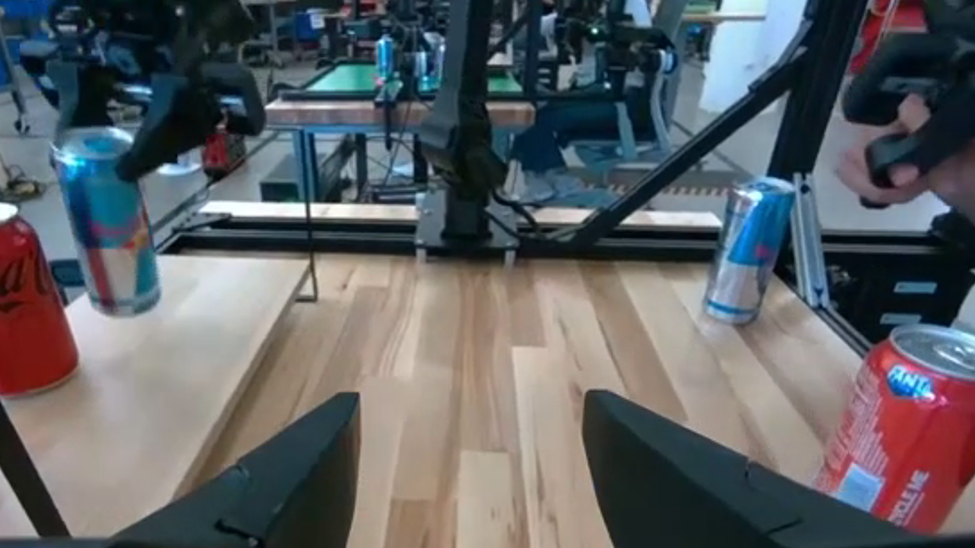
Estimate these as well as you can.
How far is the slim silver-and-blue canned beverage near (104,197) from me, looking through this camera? Maybe 0.401 meters.
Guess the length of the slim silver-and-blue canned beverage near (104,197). My estimate is 0.142 meters.
